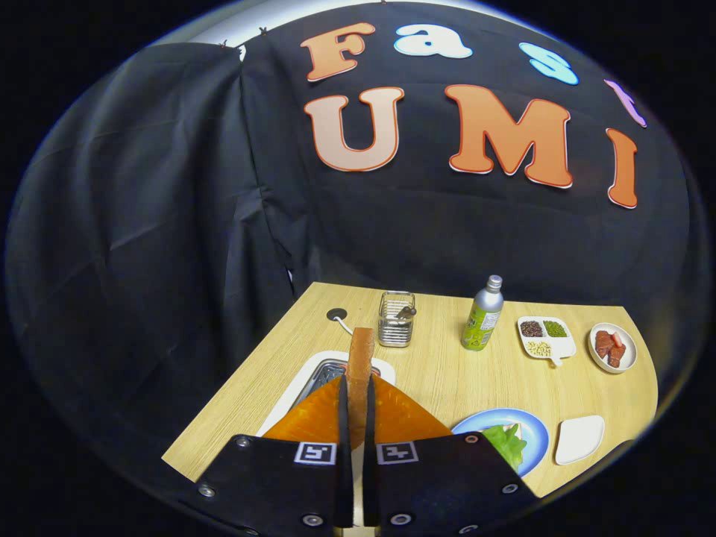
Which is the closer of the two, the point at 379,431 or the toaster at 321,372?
point at 379,431
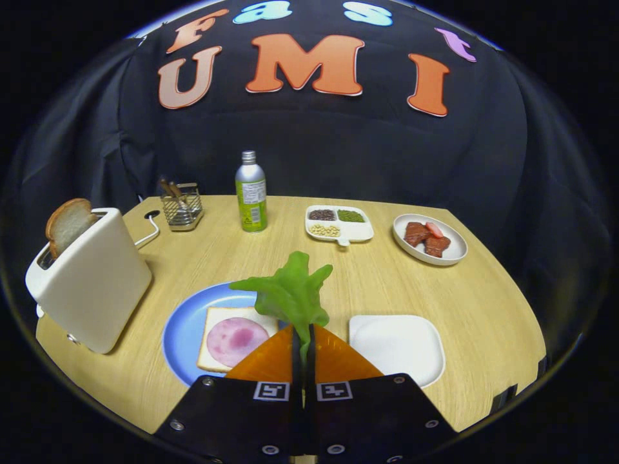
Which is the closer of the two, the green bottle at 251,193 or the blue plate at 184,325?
blue plate
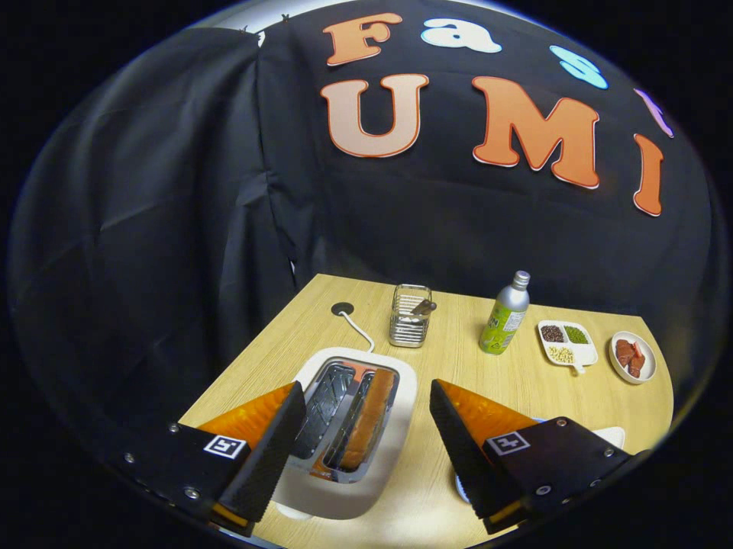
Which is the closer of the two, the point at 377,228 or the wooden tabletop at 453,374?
wooden tabletop at 453,374
